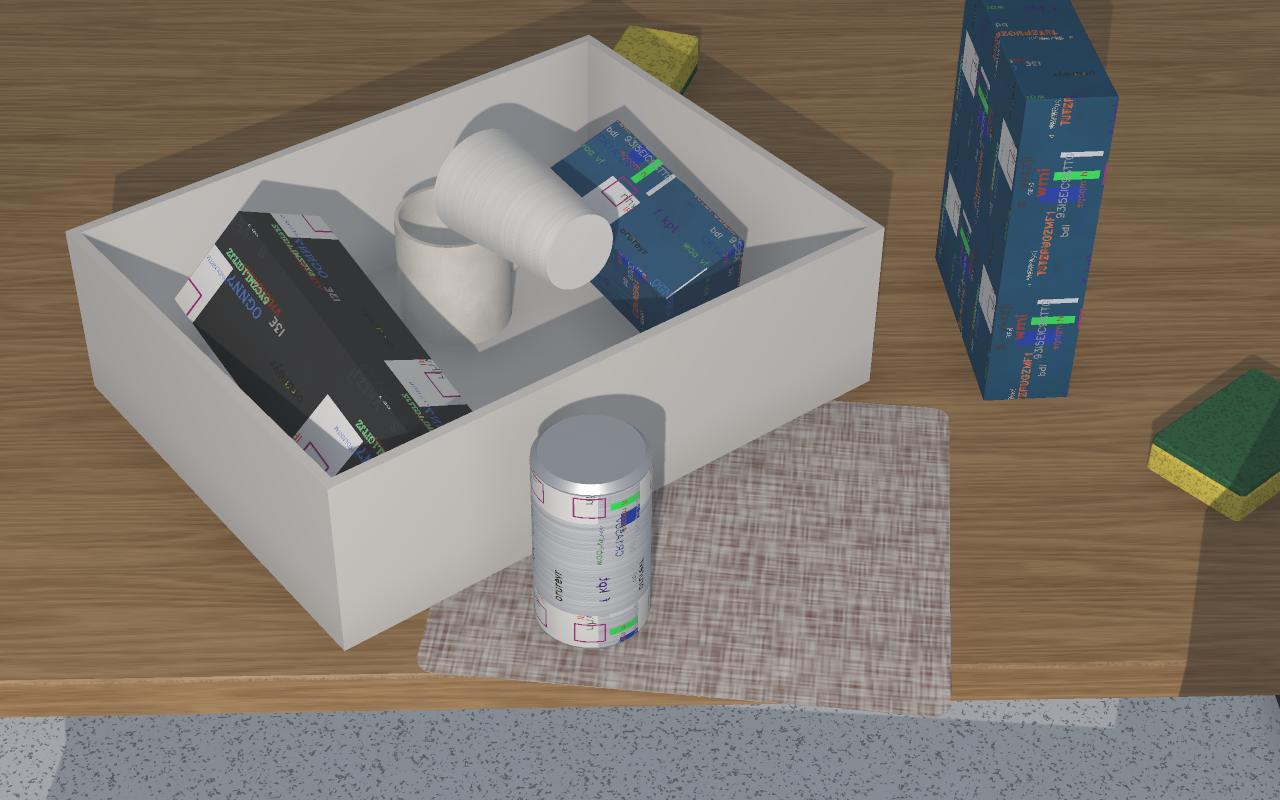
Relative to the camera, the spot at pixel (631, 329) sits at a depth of 1.43 m.
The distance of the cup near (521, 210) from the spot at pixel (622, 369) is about 0.13 m.
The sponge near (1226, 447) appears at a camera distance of 1.31 m.
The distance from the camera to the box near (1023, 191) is 1.28 m.
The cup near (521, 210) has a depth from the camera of 1.30 m.
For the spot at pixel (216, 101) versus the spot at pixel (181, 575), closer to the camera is the spot at pixel (181, 575).
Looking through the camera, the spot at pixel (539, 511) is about 1.16 m away.
